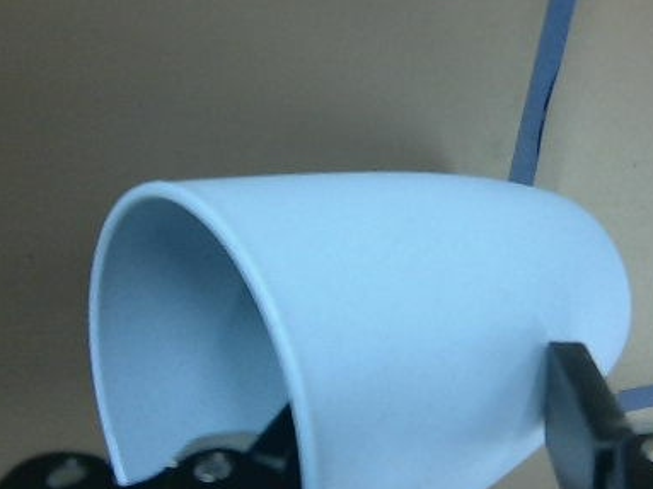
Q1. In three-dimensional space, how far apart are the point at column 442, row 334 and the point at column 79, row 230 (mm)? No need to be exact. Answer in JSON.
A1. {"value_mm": 85}

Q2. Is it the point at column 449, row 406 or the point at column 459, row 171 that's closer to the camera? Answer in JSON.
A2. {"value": "point at column 449, row 406"}

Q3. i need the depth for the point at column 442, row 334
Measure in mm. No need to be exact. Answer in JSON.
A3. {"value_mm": 129}

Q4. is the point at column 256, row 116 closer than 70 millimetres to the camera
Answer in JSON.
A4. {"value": false}

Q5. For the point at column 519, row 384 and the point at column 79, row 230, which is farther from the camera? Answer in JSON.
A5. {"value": "point at column 79, row 230"}

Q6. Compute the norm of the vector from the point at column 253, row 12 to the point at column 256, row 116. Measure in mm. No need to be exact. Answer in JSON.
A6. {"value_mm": 23}

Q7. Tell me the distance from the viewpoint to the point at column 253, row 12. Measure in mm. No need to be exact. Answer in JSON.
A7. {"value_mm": 172}

